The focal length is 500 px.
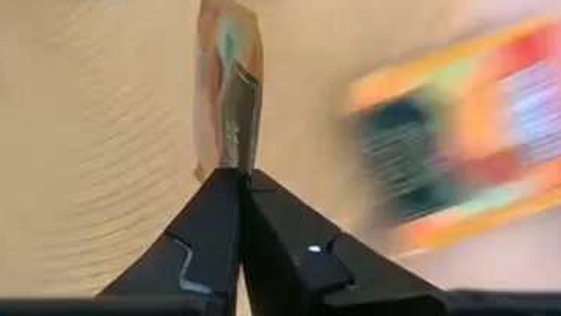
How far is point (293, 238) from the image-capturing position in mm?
77

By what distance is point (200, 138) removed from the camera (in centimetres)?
19.8

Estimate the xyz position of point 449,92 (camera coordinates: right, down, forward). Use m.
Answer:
(0.061, -0.025, 0.195)

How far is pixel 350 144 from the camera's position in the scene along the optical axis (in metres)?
0.198

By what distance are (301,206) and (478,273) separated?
0.137 metres

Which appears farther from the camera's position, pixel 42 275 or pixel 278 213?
pixel 42 275

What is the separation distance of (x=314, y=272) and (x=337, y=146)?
5.25 inches

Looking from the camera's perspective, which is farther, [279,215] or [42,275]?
[42,275]

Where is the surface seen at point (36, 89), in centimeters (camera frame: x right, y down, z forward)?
(-10.3, -2.8, 19.6)

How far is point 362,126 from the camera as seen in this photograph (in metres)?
0.195

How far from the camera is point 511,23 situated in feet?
0.638

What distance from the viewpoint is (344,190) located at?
200 mm

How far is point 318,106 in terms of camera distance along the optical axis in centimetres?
19.7

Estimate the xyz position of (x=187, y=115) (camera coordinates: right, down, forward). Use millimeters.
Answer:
(-37, -17, 197)

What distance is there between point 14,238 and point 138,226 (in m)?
0.056

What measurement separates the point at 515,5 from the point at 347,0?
0.060 m

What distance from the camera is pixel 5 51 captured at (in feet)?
0.640

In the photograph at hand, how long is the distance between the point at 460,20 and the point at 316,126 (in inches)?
2.59

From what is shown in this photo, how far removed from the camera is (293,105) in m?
0.197

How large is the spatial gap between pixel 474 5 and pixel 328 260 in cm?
15.6

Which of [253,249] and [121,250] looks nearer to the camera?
[253,249]
